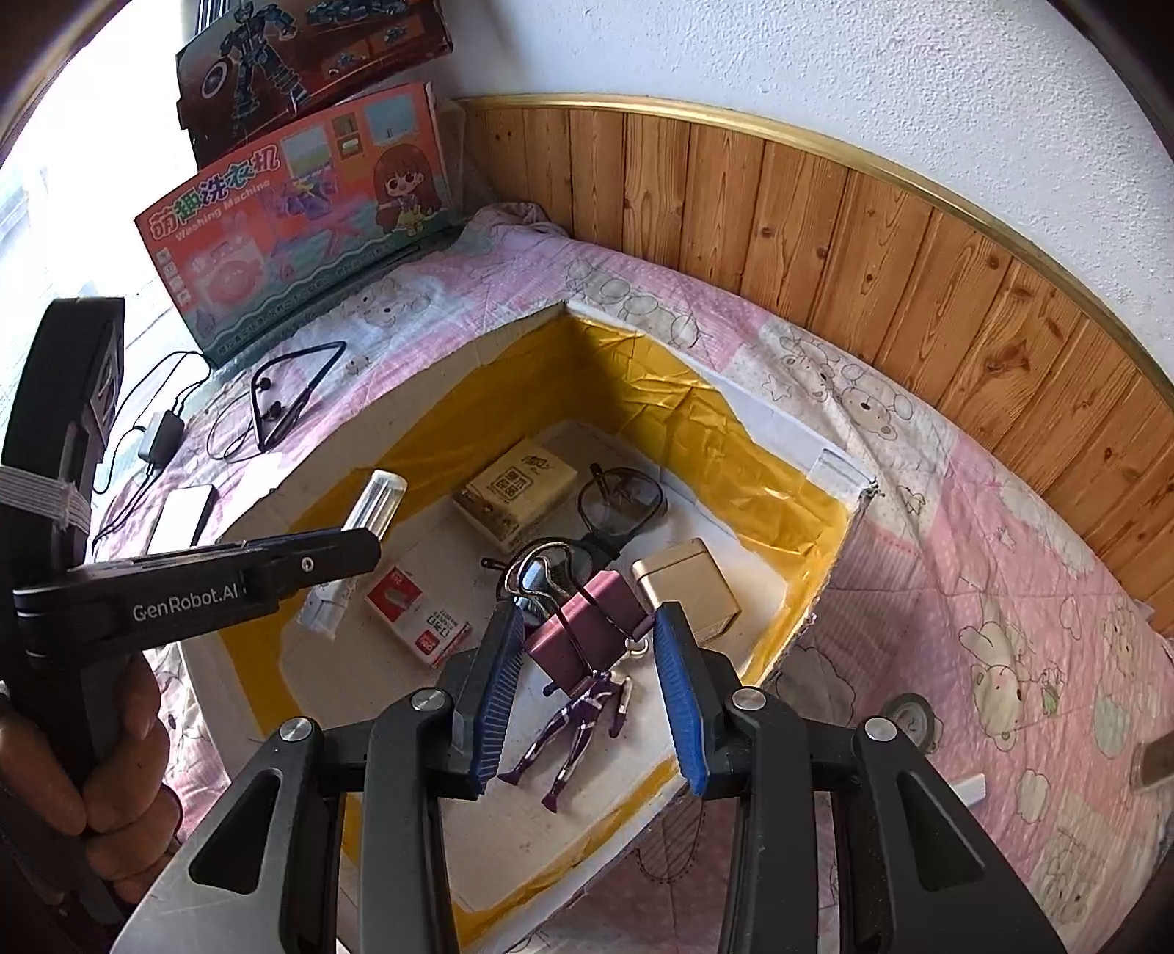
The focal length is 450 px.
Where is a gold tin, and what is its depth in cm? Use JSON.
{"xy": [687, 588], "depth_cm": 23.9}
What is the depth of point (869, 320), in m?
0.389
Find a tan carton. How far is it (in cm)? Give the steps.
Location: (514, 492)
Edges: (476, 527), (555, 454)
Span in the image = sqrt((555 - 476)**2 + (527 - 454)**2) = 108 px
True span ~ 7.6 cm
Distance = focal length * true span / span in the image = 450 * 7.6 / 108 = 31.7 cm
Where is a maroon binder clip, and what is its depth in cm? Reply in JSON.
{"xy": [588, 624], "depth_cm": 12.1}
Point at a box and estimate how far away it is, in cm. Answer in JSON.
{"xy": [790, 539], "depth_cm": 26.0}
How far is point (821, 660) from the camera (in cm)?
25.3
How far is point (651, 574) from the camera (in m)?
0.245
